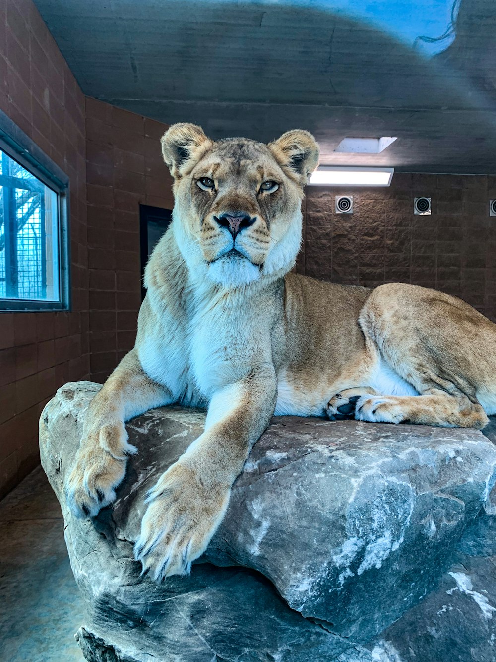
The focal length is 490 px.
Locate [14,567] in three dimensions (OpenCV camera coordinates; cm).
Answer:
(-129, 131, 270)

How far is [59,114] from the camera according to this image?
4.79 meters

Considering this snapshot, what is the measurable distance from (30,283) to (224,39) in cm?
276

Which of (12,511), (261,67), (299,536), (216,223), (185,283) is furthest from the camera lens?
(261,67)

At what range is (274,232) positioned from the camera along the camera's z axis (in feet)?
6.98

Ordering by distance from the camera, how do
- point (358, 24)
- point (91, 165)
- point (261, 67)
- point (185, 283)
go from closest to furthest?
1. point (185, 283)
2. point (358, 24)
3. point (261, 67)
4. point (91, 165)

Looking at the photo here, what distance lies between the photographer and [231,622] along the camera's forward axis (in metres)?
1.61

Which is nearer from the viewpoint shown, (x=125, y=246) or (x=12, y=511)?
(x=12, y=511)

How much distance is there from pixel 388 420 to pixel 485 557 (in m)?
0.66

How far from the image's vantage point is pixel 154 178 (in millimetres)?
6520

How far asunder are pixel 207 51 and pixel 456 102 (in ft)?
10.1

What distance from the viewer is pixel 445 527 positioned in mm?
1737

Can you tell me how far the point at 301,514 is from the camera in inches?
61.2

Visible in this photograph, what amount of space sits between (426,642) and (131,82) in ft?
18.2

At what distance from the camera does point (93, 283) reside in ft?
19.7

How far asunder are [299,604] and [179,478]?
1.78ft

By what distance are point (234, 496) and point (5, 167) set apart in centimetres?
316

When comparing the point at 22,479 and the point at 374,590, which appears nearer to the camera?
the point at 374,590

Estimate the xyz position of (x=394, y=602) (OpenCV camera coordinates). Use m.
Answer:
(0.51, 0.94, 1.68)

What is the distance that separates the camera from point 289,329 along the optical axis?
2654 millimetres

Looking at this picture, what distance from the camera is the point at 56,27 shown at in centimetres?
428

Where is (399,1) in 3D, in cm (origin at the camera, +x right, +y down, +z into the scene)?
(121, -263, 389)

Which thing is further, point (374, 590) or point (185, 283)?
point (185, 283)
